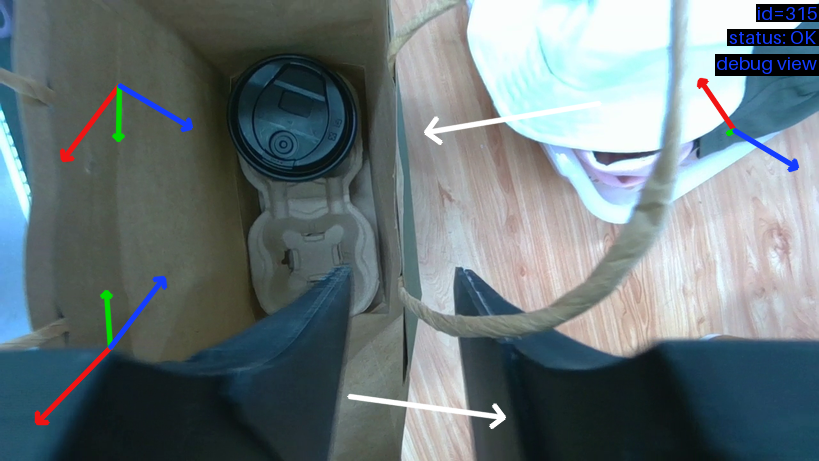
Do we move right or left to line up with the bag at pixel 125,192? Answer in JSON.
{"value": "left"}

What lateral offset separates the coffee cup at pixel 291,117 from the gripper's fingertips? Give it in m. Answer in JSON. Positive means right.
{"right_m": -0.085}

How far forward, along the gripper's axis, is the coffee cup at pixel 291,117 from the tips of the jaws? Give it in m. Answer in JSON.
{"value_m": 0.180}

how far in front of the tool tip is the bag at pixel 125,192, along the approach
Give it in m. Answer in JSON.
{"value_m": 0.074}

